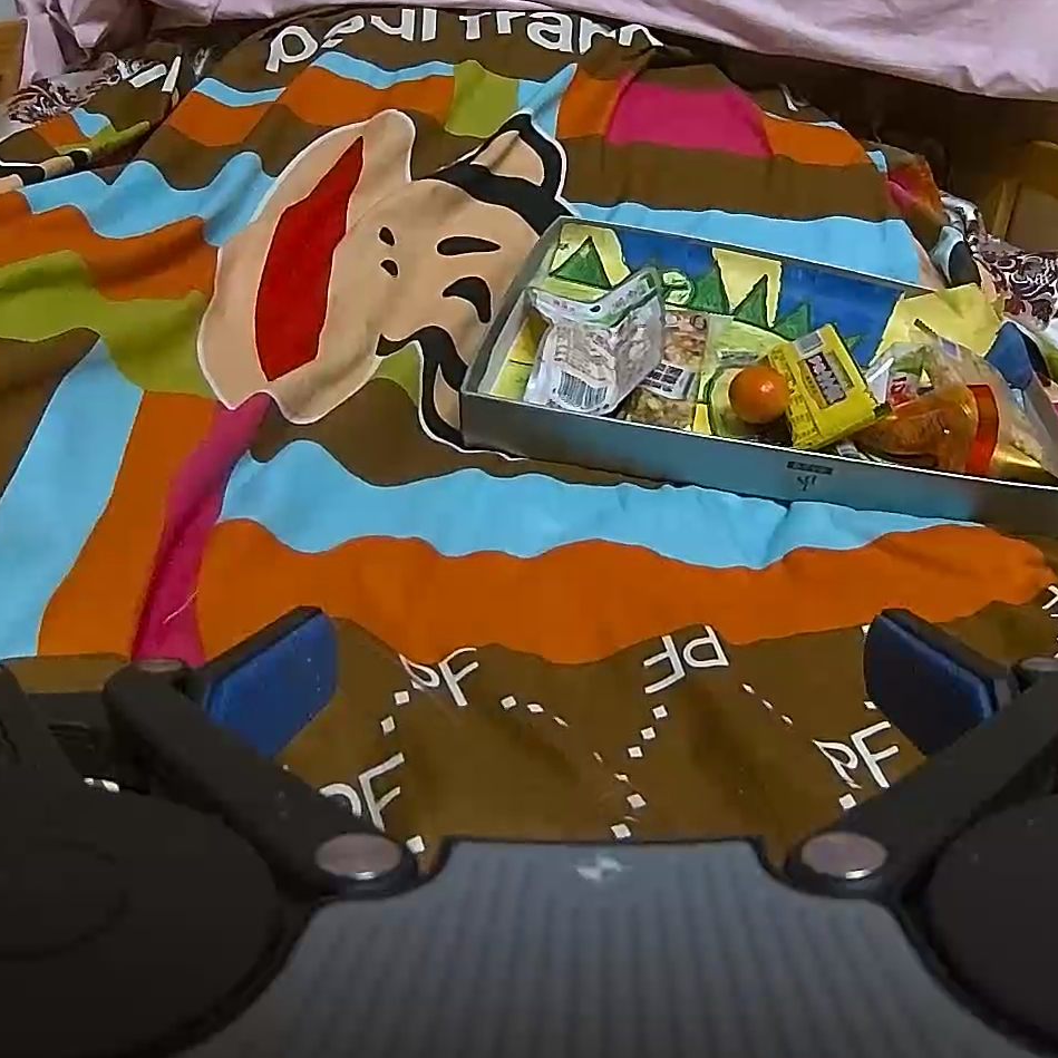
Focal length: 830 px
Query: If the orange ball were shoved to the right across the picture, would it head toward the middle or the edge?
Result: The edge
Query: If I flick the orange ball sideways toward whichever left-or-right border of the image is farthest, does it go left or right?
Result: Left
